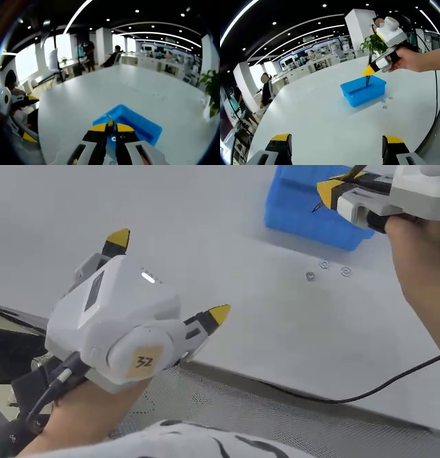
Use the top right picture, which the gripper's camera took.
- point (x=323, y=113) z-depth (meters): 0.321
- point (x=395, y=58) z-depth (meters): 0.174
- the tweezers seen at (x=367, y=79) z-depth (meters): 0.270
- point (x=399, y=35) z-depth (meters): 0.131
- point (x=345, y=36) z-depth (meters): 4.622
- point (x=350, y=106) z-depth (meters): 0.307
